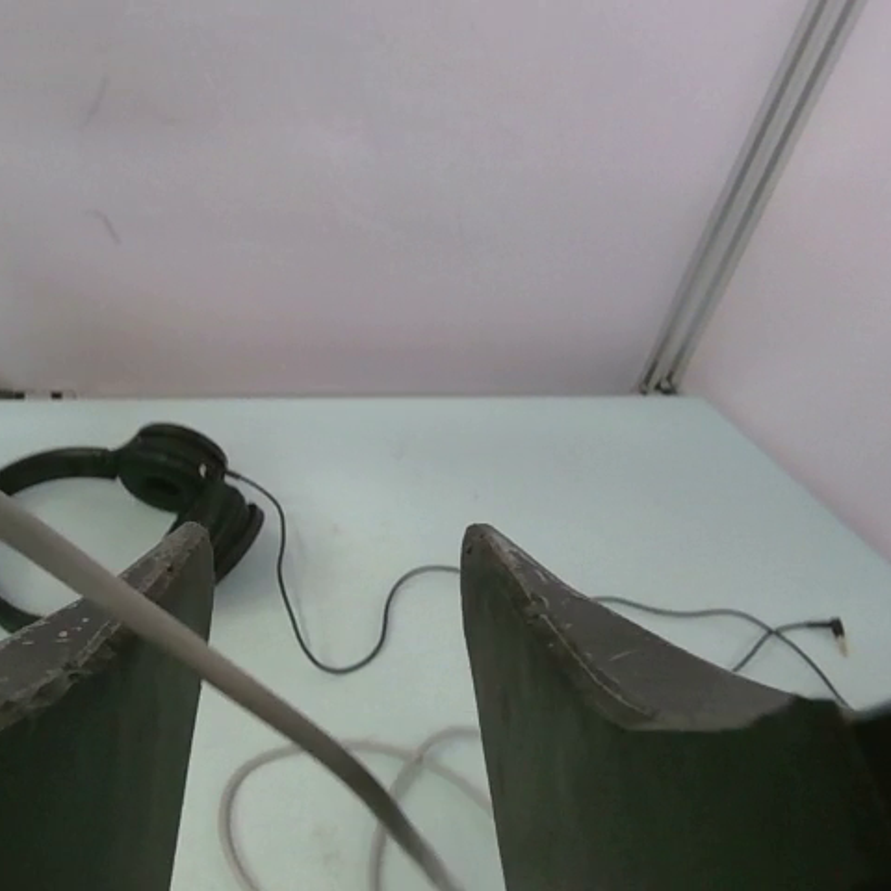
left or right the small black headphones = left
the small black headphones camera range (inches) = 20
